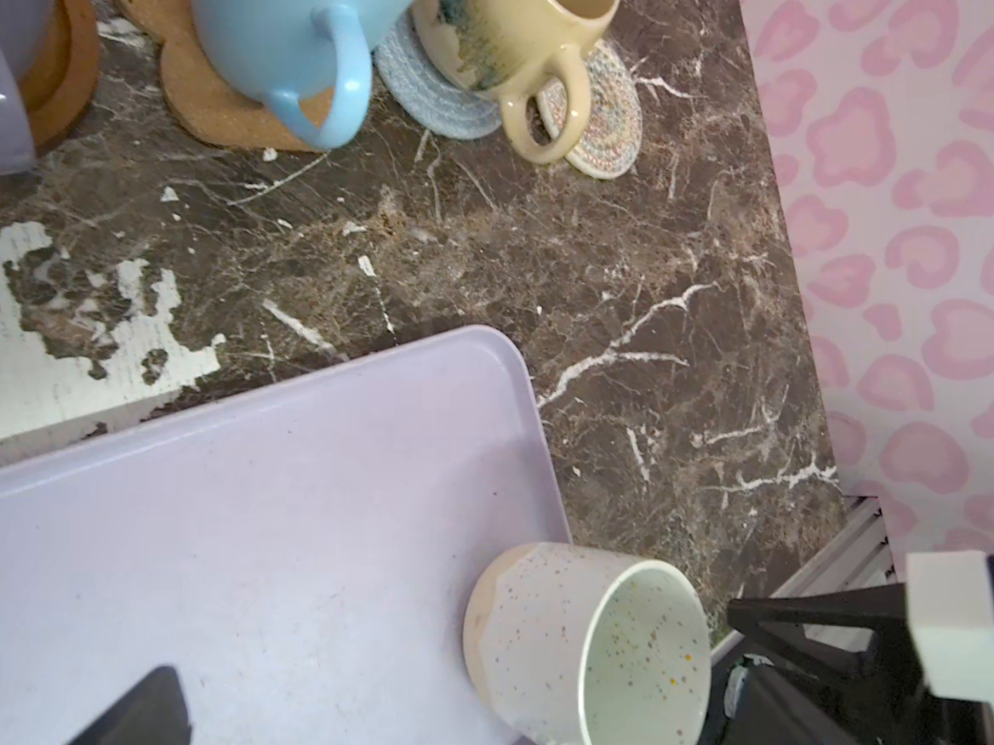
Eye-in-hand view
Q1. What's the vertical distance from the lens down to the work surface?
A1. It's 26.8 centimetres up.

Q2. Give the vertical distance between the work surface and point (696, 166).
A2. Its height is 0.0 centimetres.

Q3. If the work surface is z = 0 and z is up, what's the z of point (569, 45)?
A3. Its height is 8.6 centimetres.

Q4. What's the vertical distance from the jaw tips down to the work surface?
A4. The drop is 18.5 centimetres.

